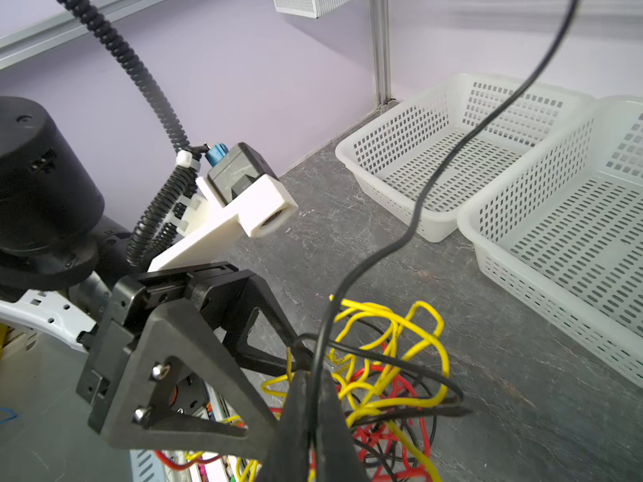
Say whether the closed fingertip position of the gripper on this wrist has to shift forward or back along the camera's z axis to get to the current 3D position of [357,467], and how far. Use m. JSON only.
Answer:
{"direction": "back", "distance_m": 0.036}

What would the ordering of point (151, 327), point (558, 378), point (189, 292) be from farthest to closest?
point (558, 378) > point (189, 292) > point (151, 327)

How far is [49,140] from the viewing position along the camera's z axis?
0.417ft

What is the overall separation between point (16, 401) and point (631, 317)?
914 mm

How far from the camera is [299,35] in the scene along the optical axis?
595 mm

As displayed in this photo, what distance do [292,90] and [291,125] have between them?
76mm

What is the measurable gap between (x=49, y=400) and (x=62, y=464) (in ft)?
0.389

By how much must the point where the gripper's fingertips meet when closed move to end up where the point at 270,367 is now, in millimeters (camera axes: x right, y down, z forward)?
(-33, 41, 109)

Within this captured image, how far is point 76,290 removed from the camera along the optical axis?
0.542ft

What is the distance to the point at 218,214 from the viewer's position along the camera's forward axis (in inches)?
5.85

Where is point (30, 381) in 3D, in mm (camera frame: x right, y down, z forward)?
(-528, 238, 473)

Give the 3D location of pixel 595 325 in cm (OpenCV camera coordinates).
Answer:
(23.8, 6.9, 24.9)

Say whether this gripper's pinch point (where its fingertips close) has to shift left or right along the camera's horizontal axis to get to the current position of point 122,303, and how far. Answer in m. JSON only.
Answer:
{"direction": "left", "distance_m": 0.092}

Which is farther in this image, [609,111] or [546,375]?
[609,111]

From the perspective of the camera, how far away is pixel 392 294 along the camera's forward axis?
425mm

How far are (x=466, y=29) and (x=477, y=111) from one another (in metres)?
0.158

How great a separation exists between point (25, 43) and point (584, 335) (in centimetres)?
78.9

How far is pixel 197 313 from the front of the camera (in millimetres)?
140

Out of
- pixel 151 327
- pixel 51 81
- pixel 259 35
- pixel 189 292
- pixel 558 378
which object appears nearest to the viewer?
pixel 151 327

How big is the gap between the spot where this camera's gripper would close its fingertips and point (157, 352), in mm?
72

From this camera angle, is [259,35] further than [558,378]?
Yes

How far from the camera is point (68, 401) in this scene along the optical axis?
1.428ft

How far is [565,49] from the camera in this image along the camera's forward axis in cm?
46.3

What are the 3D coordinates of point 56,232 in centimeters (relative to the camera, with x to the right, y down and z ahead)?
(-14.4, -0.4, 13.9)

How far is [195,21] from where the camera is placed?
18.57 inches

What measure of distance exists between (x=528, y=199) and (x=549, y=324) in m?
0.166

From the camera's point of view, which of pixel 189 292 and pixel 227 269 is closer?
pixel 189 292
